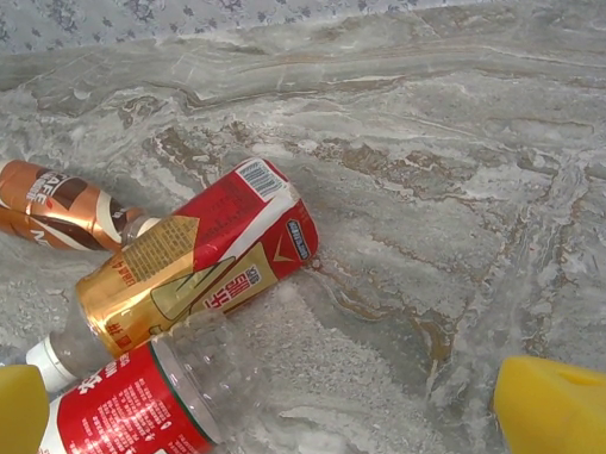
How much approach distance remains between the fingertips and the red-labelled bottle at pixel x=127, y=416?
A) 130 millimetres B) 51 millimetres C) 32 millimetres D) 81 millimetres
D) 81 millimetres
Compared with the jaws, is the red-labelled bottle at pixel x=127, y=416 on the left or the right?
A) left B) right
A) left
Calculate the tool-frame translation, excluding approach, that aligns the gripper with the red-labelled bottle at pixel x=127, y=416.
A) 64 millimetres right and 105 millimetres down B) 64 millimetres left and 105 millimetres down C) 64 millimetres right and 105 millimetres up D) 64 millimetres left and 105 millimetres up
B) 64 millimetres left and 105 millimetres down
